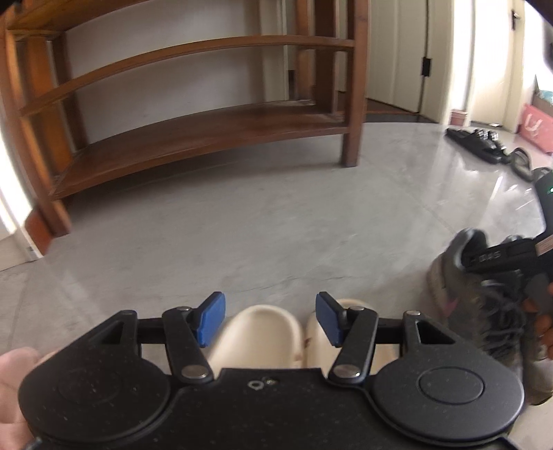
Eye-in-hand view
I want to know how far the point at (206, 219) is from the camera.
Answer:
About 43.1 cm
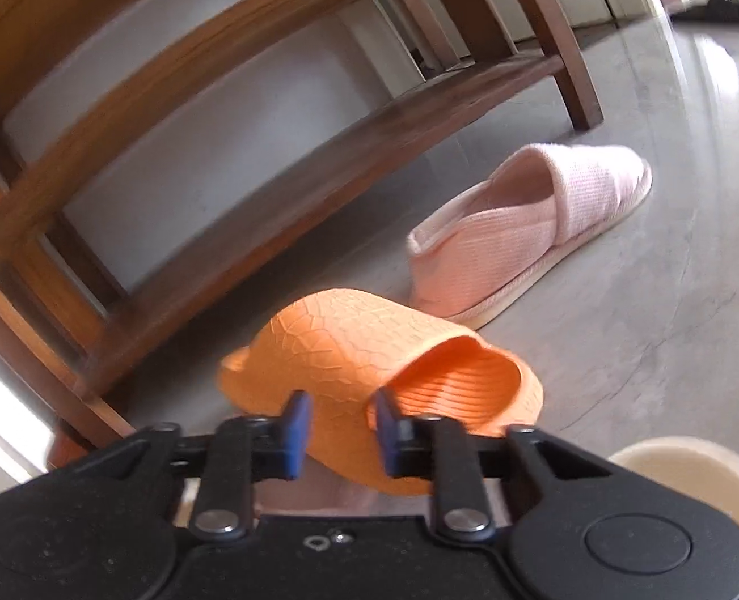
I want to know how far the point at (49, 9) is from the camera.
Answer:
About 27.5 cm
